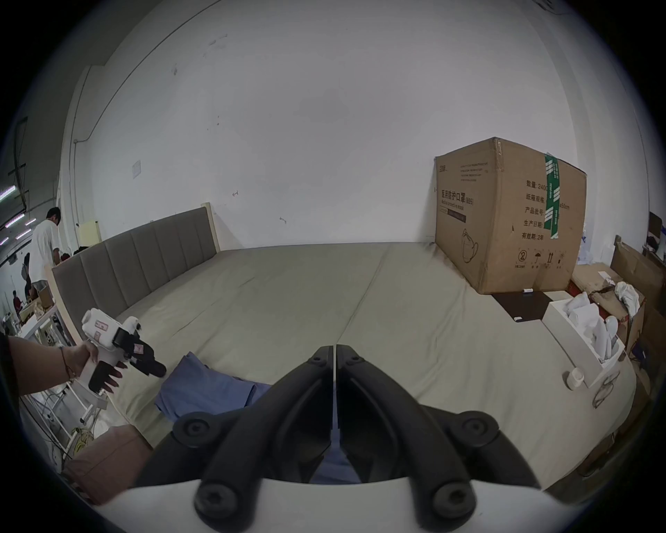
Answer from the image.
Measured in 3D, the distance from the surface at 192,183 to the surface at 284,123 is 86.7 centimetres.
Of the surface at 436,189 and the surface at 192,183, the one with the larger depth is the surface at 192,183.
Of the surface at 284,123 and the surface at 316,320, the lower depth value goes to the surface at 316,320.
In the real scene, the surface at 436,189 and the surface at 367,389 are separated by 117.0 centimetres, point to point.
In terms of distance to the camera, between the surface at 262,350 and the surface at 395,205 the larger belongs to the surface at 395,205.
